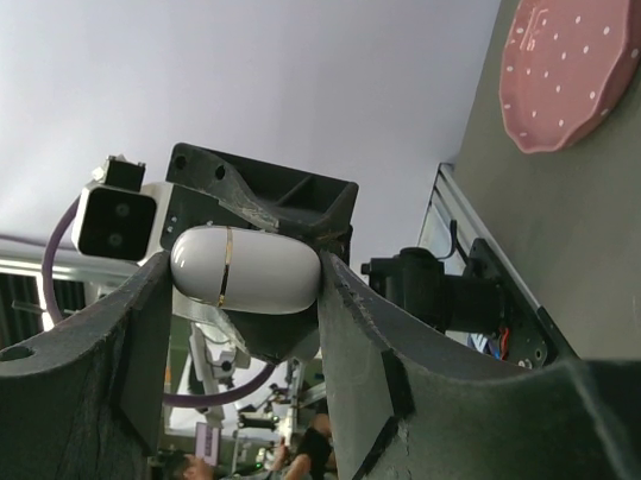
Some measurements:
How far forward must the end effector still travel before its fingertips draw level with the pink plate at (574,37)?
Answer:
Around 30.0 centimetres forward.
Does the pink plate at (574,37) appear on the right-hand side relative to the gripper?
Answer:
yes
